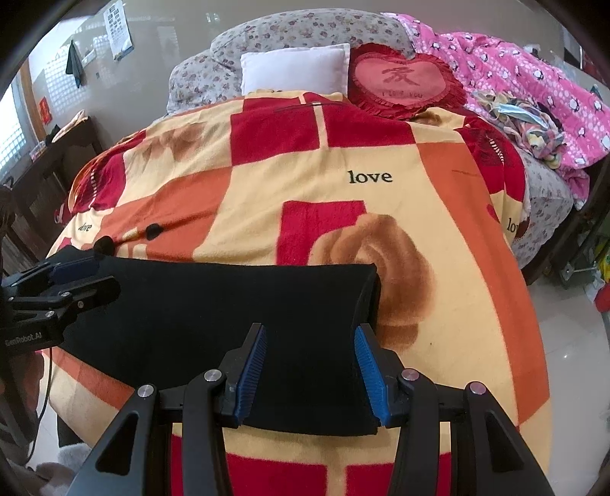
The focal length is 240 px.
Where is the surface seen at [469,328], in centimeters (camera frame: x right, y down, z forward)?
(12.3, 4.4, 14.3)

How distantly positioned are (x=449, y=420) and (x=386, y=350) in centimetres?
4.2

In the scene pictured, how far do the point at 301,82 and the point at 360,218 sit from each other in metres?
0.674

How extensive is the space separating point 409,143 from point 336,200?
15.1cm

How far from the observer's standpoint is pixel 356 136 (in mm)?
278

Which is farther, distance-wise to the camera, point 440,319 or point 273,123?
point 273,123

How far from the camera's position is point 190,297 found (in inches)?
6.45

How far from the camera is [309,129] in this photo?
28.2cm

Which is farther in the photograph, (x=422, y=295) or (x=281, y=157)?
(x=281, y=157)

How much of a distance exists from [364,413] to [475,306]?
0.122 meters

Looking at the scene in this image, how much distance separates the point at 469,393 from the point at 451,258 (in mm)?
152

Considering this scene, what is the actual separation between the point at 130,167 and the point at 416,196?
49.2cm

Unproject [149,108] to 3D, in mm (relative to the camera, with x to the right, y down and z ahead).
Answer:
(-997, -1031, 972)

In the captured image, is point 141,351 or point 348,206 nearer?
point 141,351

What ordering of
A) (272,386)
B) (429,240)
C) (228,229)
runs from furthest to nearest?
1. (228,229)
2. (429,240)
3. (272,386)

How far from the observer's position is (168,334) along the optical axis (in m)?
0.150

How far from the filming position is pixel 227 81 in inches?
26.48

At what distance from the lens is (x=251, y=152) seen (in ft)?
0.964

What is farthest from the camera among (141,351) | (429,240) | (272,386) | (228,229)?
(228,229)

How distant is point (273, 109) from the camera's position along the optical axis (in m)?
0.290

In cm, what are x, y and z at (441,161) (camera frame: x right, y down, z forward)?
(18.1, -14.7, 25.3)

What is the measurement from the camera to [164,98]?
93.7cm

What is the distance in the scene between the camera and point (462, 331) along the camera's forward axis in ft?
0.471
